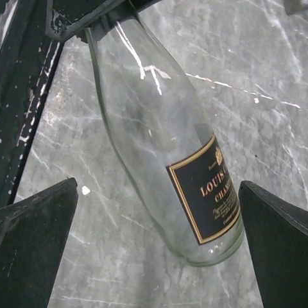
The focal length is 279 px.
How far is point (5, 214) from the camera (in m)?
0.096
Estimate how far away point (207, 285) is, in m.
0.325
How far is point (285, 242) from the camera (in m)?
0.091
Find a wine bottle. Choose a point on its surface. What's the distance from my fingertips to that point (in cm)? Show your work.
Where the fingertips would meet: pixel (156, 187), depth ≈ 14.9 cm
Wine bottle: pixel (158, 128), depth ≈ 20.3 cm
Ahead = object depth - fingertip depth = 20.3 - 14.9 = 5.4 cm
Right of the fingertips ≈ 0.0 cm
Down from the fingertips ≈ -3.6 cm
Total distance = √(ahead² + right² + down²) = √(5.4² + 0.0² + (-3.6)²) = 6.5 cm
